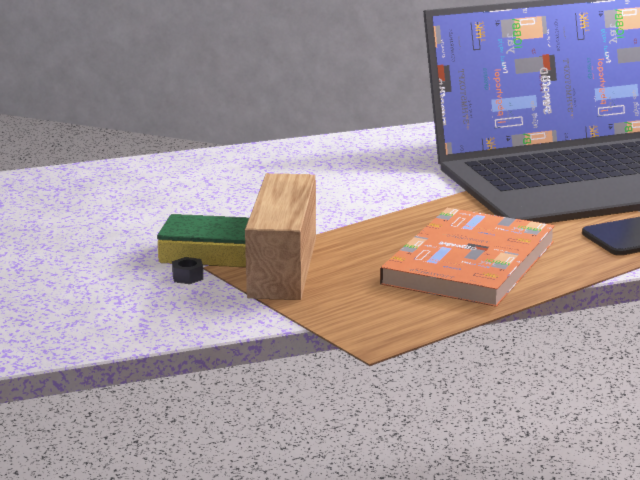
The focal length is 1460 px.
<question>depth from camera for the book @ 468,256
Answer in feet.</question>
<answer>Around 5.2 ft</answer>
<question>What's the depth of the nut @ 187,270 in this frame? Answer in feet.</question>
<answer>Around 5.1 ft</answer>
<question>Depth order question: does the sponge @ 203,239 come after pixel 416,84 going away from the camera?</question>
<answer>No</answer>
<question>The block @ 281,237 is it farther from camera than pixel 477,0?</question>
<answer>No</answer>
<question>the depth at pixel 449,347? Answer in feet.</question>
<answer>Around 10.4 ft</answer>
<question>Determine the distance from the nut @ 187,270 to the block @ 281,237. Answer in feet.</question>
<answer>Around 0.4 ft</answer>
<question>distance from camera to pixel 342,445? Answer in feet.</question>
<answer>Around 9.2 ft</answer>
